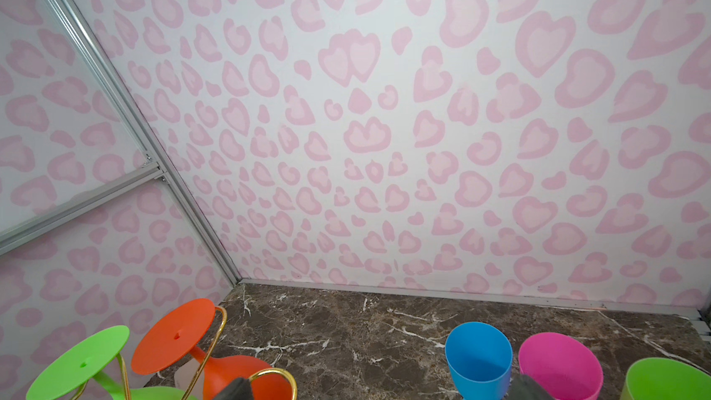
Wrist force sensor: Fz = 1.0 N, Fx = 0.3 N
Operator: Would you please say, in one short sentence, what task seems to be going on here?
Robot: The robot seems to be handling or arranging colourful cups and goblet-like items on a table.
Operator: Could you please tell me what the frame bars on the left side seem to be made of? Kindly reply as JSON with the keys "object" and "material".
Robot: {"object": "frame bars", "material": "metal"}
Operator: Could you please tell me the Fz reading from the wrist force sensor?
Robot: 1.0 N
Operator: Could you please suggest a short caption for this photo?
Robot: Bright cups before a pink-patterned wall
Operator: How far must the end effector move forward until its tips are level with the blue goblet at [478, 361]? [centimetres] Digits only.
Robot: 22.6
